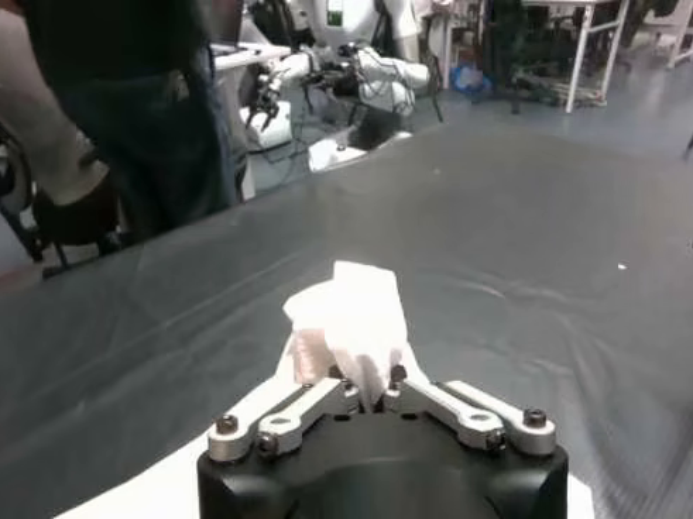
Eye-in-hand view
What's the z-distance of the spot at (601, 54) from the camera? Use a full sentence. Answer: From the viewpoint of this photo, the spot at (601, 54) is 133.9 inches away.
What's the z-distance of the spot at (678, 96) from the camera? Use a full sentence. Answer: From the viewpoint of this photo, the spot at (678, 96) is 126.0 inches away.
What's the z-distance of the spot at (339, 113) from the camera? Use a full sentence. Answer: From the viewpoint of this photo, the spot at (339, 113) is 133.7 inches away.
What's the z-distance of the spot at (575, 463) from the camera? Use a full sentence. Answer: From the viewpoint of this photo, the spot at (575, 463) is 11.2 inches away.
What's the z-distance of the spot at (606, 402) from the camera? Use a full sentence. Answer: From the viewpoint of this photo, the spot at (606, 402) is 12.6 inches away.
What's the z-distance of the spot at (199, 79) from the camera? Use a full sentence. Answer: From the viewpoint of this photo, the spot at (199, 79) is 38.1 inches away.
